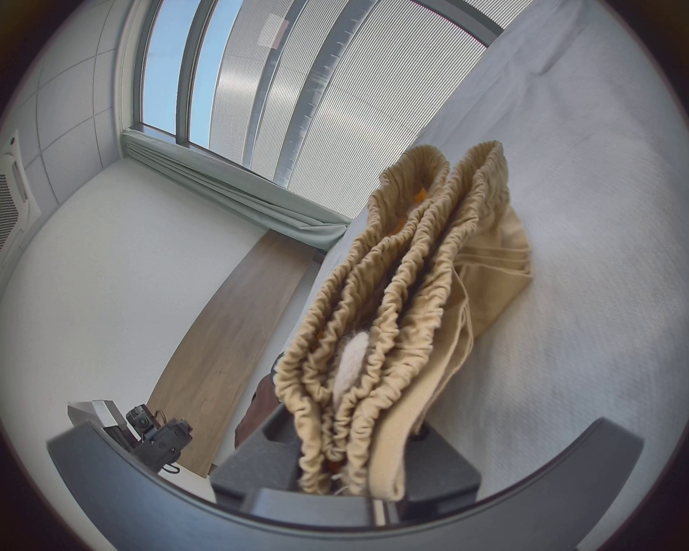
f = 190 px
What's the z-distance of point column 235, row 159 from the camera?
105.4 cm
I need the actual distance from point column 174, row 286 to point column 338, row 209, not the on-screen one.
110.3 cm
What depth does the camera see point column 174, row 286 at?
83.3 cm
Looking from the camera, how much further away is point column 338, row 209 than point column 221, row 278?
17.0 cm
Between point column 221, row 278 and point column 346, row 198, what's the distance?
89.7 cm
